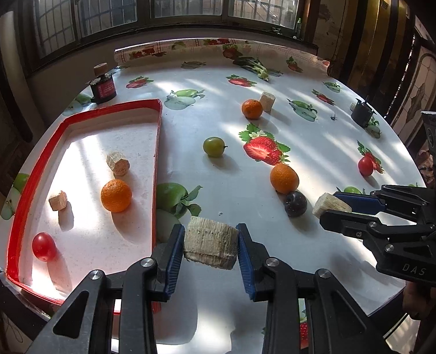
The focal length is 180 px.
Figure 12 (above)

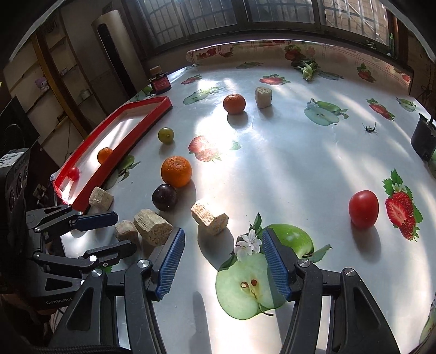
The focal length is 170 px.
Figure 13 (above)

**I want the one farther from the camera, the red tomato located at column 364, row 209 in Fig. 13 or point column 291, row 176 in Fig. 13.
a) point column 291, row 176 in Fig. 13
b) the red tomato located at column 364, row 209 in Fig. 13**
a)

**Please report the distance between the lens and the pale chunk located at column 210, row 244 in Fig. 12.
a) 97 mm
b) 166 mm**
a)

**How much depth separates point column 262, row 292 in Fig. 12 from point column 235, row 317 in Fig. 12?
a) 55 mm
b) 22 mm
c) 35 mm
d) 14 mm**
a)

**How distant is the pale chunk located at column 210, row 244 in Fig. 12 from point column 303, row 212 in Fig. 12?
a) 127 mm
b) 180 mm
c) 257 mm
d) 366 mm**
a)

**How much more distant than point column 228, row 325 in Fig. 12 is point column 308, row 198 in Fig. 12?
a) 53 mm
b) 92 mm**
b)

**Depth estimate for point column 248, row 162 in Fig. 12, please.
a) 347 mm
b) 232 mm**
b)

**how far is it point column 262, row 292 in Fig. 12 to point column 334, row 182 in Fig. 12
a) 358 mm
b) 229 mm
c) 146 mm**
b)

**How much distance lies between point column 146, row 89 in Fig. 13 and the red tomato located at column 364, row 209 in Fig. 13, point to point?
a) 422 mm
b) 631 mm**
b)

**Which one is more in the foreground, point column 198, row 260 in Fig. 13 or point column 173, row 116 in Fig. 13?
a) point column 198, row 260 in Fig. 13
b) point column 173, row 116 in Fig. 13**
a)

